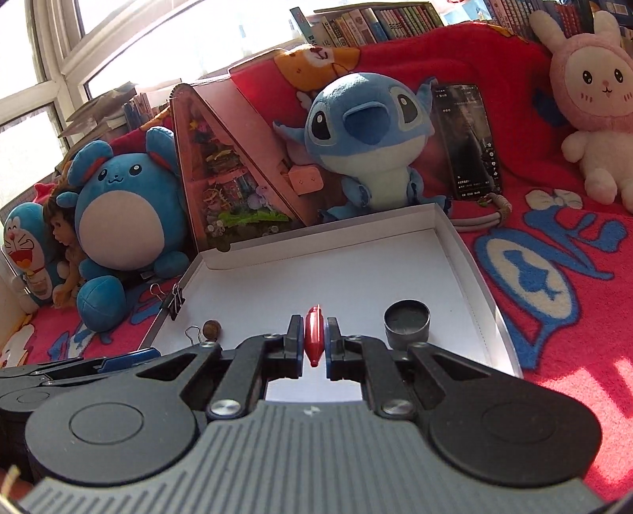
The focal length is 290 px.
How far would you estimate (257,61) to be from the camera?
38.0cm

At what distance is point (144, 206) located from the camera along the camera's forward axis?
357 millimetres

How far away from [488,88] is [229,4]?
22.78 inches

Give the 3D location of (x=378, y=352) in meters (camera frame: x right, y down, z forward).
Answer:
(0.020, 0.031, 0.086)

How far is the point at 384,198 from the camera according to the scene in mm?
330

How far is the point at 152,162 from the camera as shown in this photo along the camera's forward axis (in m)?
0.375

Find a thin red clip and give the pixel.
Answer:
(315, 340)

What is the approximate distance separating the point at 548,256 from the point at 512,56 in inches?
11.55

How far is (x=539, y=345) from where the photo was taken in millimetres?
163

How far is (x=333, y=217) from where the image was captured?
1.117ft

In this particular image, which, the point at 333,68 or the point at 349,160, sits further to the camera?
the point at 333,68

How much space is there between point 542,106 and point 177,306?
57.9 cm

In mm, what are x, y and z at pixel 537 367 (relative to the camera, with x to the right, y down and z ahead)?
(158, 81, 151)

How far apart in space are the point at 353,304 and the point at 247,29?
2.066 feet

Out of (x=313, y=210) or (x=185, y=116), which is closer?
(x=185, y=116)

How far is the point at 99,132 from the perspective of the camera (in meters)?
0.405

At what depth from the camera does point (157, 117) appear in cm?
39.3

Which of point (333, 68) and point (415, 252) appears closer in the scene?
point (415, 252)

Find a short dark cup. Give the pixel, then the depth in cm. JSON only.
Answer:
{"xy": [406, 324], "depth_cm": 19.8}
